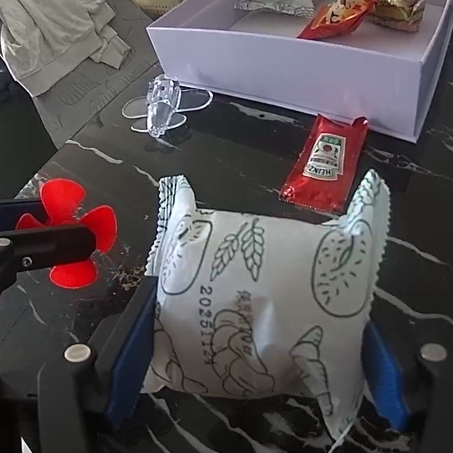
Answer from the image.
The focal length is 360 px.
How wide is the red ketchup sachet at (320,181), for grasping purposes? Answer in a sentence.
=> Edge to edge, the red ketchup sachet at (320,181) spans 4 centimetres.
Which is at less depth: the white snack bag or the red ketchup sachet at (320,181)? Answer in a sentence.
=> Looking at the white snack bag and the red ketchup sachet at (320,181), what sits nearer the lens is the white snack bag.
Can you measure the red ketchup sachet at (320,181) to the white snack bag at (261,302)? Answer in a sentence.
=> From the red ketchup sachet at (320,181) to the white snack bag at (261,302) it is 13 centimetres.
